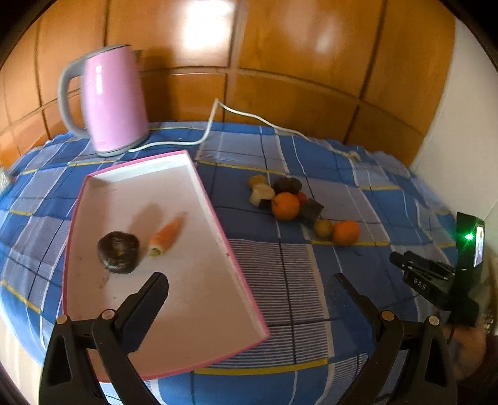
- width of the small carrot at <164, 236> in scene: 2.2 cm.
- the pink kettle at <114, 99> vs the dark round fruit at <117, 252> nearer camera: The dark round fruit.
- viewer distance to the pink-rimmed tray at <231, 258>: 17.6 cm.
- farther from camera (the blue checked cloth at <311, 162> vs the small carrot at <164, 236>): The blue checked cloth.
